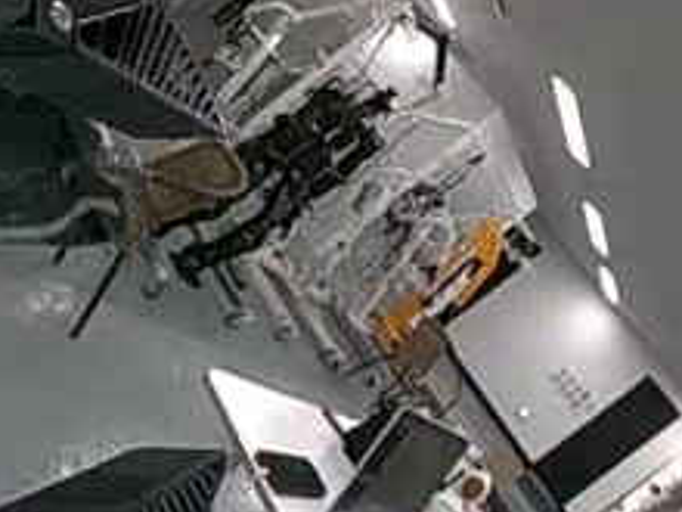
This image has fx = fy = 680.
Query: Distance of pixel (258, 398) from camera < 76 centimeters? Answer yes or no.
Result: No
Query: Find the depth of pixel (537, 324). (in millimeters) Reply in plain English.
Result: From the viewpoint of this photo, pixel (537, 324) is 7921 millimeters away.
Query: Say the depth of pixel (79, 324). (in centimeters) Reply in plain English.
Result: Pixel (79, 324) has a depth from the camera of 227.4 centimeters.
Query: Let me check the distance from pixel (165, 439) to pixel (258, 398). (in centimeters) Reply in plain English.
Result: Straight-line distance, pixel (165, 439) to pixel (258, 398): 126.5 centimeters.
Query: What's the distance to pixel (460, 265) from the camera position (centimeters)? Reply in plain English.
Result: Looking through the camera, pixel (460, 265) is about 636.1 centimeters away.
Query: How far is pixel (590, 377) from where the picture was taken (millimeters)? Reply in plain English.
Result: Along the camera's viewing axis, pixel (590, 377) is 7717 millimeters out.
